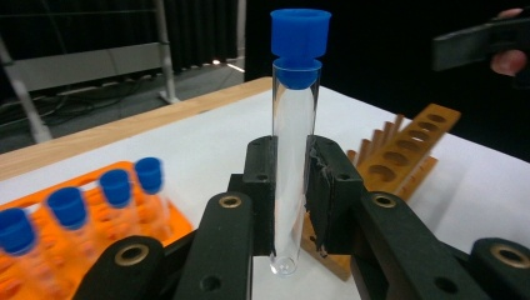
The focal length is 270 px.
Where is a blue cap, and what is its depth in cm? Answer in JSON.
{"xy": [65, 203], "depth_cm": 13.4}
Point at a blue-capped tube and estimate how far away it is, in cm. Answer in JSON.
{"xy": [300, 25], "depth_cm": 6.1}
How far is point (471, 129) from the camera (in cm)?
85.0
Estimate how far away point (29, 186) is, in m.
0.297
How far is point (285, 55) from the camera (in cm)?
6.6
